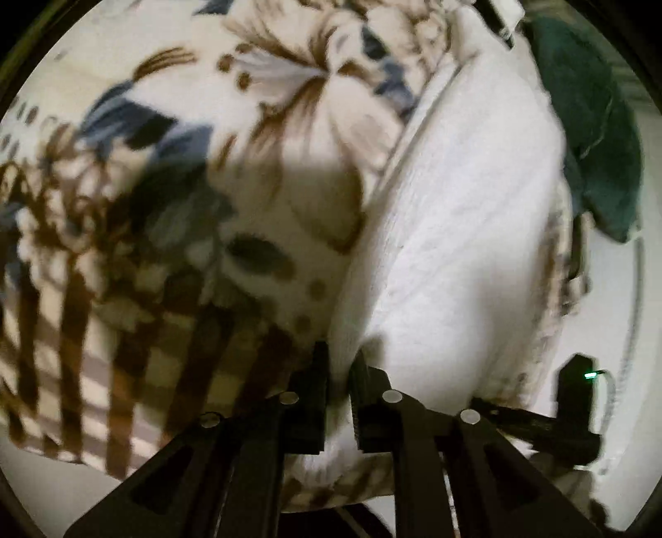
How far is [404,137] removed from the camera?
110mm

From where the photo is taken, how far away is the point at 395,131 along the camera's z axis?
0.347 feet

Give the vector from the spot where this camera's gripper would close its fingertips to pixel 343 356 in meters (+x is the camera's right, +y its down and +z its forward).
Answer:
(0.004, -0.004, -0.029)

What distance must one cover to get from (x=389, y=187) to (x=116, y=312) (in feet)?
0.419

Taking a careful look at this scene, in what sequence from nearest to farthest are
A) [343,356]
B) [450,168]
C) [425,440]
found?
[425,440] < [343,356] < [450,168]

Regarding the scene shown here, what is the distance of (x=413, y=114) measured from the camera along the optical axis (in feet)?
0.360

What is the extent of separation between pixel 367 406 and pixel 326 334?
4.0 centimetres

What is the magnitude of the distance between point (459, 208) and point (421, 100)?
2.69 inches

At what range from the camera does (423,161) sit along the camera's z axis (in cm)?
11.7

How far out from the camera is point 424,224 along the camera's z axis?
0.404ft

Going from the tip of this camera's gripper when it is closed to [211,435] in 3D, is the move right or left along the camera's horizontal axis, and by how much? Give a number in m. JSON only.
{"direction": "left", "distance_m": 0.033}

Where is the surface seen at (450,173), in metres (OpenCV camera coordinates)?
(0.070, -0.063, 0.129)

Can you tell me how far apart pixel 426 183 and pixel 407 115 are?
0.038 m

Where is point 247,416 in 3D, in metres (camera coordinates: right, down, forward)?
(-0.025, 0.039, 0.063)

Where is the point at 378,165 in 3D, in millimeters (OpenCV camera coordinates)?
(20, -52, 105)

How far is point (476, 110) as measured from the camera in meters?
0.147

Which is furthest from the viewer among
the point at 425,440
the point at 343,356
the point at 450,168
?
the point at 450,168

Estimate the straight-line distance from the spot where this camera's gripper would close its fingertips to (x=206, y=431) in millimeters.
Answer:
84

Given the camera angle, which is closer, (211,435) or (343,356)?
(211,435)

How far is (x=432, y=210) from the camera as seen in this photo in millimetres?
125

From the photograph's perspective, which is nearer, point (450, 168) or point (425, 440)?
point (425, 440)

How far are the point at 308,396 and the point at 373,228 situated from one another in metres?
0.073

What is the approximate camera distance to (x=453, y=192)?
131 mm

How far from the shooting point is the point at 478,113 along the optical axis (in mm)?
148

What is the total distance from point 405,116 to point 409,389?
0.162m

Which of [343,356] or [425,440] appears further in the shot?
[343,356]
